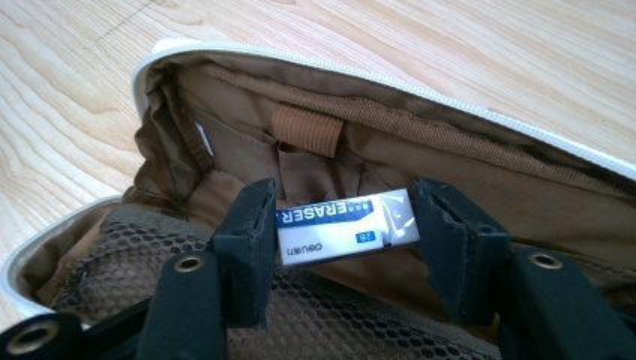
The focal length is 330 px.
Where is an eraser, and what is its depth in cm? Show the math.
Position in the image: (345, 225)
Endpoints: (278, 239), (413, 217)
Size in the image = √((413 − 278)² + (239 − 217)²) = 137 px
True size ≈ 3.7 cm
Depth = focal length × true size / size in the image = 330 × 3.7 / 137 = 8.9 cm
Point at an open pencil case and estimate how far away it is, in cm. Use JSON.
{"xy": [450, 138], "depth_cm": 10.0}
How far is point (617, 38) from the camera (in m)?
0.237
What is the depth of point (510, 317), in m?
0.066
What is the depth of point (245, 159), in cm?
16.0
